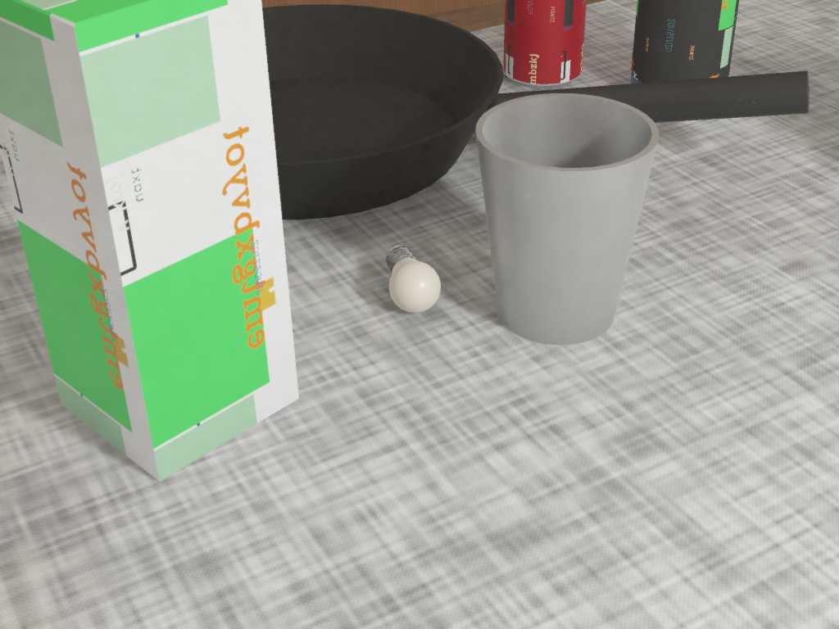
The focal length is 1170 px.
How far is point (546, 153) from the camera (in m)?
0.548
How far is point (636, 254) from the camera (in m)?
0.601
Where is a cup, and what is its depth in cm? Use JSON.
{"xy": [562, 211], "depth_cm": 48.7}
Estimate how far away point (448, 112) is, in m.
0.738
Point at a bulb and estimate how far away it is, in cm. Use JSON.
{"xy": [411, 281], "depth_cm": 54.5}
